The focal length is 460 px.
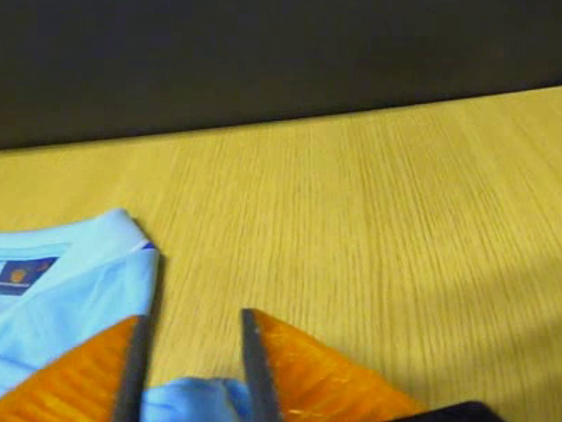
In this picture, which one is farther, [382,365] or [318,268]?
[318,268]

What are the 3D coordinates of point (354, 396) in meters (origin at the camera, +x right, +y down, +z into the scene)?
(0.020, 0.052, 0.100)

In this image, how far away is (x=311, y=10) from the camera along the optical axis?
0.277 meters

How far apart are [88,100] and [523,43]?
37.1cm

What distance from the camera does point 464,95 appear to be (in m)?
0.339

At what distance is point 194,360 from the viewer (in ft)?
0.680

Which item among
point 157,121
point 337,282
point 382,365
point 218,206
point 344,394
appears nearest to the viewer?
point 344,394

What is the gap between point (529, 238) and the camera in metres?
0.228

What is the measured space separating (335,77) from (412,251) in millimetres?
167

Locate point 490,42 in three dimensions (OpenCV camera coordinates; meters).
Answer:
(0.171, -0.136, 0.297)

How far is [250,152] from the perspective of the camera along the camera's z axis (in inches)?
13.31

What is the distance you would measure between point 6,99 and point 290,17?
0.875 ft

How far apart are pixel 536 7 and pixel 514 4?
0.073ft

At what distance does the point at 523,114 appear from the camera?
315 millimetres

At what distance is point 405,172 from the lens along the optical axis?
29.1 centimetres

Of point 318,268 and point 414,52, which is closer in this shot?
point 318,268

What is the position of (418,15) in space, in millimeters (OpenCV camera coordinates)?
(106, -151, 281)

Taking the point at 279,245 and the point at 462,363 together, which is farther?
the point at 279,245

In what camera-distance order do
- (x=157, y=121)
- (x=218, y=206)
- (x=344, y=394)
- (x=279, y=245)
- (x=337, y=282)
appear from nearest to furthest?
(x=344, y=394) < (x=337, y=282) < (x=279, y=245) < (x=218, y=206) < (x=157, y=121)

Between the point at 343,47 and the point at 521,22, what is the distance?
150 mm

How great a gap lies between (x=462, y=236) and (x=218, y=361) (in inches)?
5.93

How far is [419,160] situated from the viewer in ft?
0.978

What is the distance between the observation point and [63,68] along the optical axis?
30.9 centimetres
